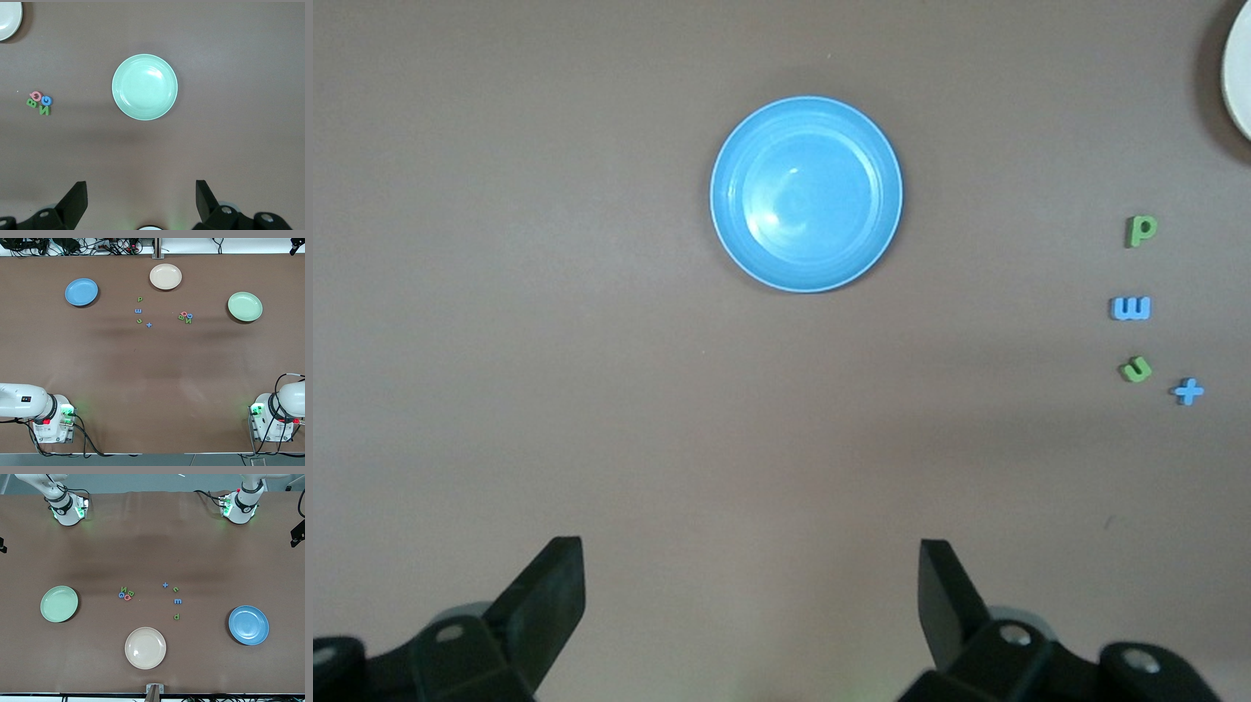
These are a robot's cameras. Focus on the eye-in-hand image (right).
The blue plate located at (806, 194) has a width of 20.2cm.
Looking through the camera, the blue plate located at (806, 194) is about 60.4cm away.
